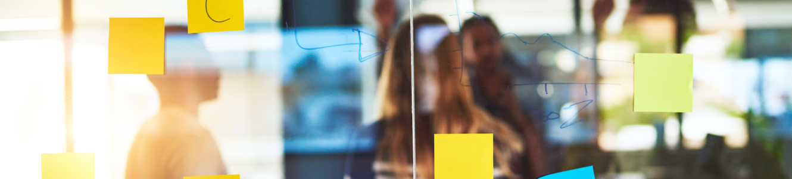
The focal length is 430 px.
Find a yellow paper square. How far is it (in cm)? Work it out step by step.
Location: (663, 82)
Edges: (633, 97), (692, 70)
Size in pixels = sqrt((692 - 633)^2 + (97 - 70)^2) = 65 px
Actual size ≈ 8.4 cm
Distance from the camera = focal length * actual size / size in pixels = 430 * 8.4 / 65 = 55.6 cm
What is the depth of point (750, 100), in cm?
56.5
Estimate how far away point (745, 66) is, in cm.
56.1
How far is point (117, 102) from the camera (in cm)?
54.9
